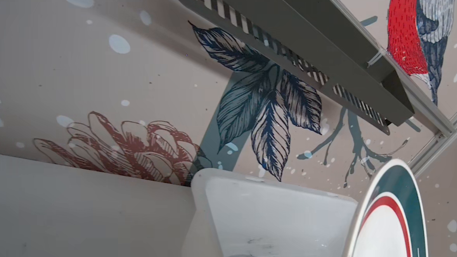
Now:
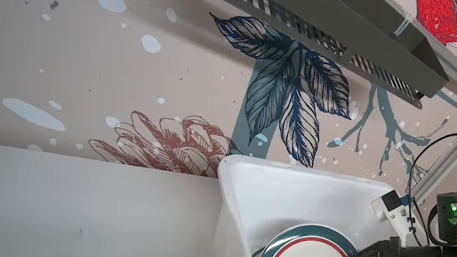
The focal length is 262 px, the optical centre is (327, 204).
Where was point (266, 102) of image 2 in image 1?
[240, 113]
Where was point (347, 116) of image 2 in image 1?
[318, 131]
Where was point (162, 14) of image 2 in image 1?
[135, 16]
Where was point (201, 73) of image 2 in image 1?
[174, 78]
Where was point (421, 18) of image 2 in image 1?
[391, 50]
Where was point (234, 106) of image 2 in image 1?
[206, 114]
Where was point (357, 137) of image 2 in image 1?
[326, 151]
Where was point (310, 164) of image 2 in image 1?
[279, 175]
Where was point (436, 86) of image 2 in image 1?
[403, 117]
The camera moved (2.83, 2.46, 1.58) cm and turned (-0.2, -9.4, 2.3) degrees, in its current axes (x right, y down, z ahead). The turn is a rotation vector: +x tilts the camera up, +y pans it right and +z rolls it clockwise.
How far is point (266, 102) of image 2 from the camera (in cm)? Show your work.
Match in image 1: (240, 113)
Lens distortion: small, but non-square pixels can throw off triangulation
Depth: about 52.2 cm
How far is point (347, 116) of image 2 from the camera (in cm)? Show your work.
Match in image 1: (318, 131)
Lens distortion: small, but non-square pixels can throw off triangulation
Depth: about 62.2 cm
